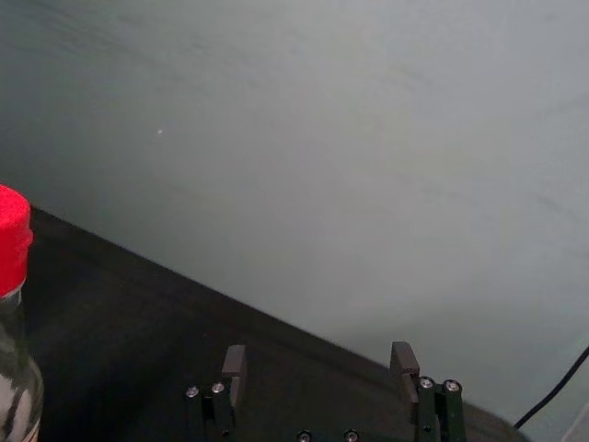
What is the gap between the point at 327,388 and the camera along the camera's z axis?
315 millimetres

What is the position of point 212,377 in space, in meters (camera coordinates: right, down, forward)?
(-0.064, 0.121, 0.282)

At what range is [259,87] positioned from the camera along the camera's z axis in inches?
22.94

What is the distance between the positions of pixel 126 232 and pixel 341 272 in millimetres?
431

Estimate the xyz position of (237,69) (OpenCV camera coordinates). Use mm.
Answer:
(-90, -244, 579)

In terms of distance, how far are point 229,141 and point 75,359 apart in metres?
0.441

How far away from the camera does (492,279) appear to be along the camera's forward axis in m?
0.618

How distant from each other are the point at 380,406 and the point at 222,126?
1.582 feet

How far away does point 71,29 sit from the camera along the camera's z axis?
1.982 ft

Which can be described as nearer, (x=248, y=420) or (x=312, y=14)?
(x=248, y=420)

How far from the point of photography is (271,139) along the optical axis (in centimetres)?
60.8

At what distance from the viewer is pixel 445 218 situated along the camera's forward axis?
599mm

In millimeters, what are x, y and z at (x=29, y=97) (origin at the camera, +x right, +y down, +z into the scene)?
(-484, -229, 659)

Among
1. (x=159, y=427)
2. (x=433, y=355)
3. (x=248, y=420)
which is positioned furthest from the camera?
(x=433, y=355)

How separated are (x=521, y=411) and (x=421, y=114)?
600 millimetres

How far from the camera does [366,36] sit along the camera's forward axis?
53.2 cm

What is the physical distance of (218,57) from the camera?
578 mm

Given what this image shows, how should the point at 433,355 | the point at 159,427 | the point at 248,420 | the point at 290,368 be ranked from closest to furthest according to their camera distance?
the point at 159,427 < the point at 248,420 < the point at 290,368 < the point at 433,355

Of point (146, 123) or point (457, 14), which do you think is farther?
point (146, 123)

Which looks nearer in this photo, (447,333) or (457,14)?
(457,14)

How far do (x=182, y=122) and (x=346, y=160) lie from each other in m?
0.289

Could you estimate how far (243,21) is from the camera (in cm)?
55.4

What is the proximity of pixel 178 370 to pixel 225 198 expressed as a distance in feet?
1.365
